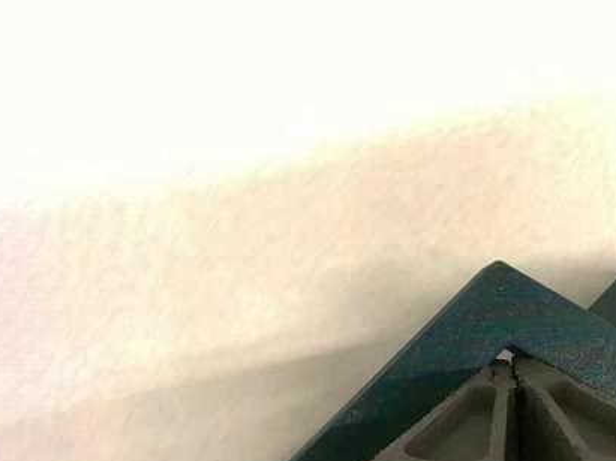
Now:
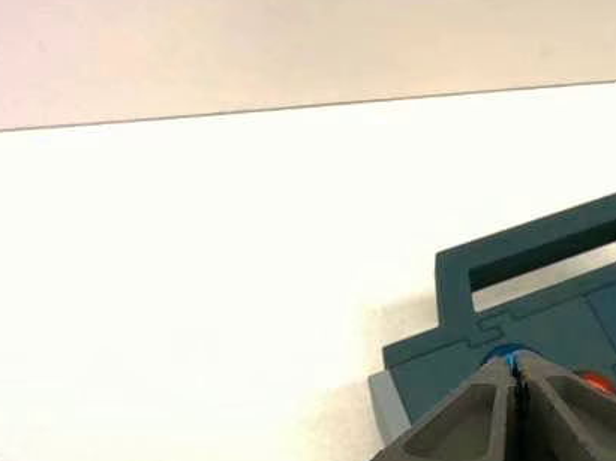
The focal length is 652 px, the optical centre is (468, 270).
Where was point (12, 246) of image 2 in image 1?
out of view
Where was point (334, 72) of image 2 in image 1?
out of view
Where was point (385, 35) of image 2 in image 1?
out of view
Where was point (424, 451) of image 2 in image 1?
on the gripper
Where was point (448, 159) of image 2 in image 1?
out of view
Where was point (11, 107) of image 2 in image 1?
out of view
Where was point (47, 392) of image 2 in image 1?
out of view
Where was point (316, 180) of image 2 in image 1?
out of view
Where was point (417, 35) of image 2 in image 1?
out of view
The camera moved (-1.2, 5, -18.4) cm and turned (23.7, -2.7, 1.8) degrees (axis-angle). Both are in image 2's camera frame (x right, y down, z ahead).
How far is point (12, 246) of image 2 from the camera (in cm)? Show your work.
In image 1: out of view, so can't triangulate
Depth by eye ≈ 40.1 cm
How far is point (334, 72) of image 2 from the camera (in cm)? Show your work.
In image 1: out of view, so can't triangulate
Depth by eye ≈ 44.8 cm
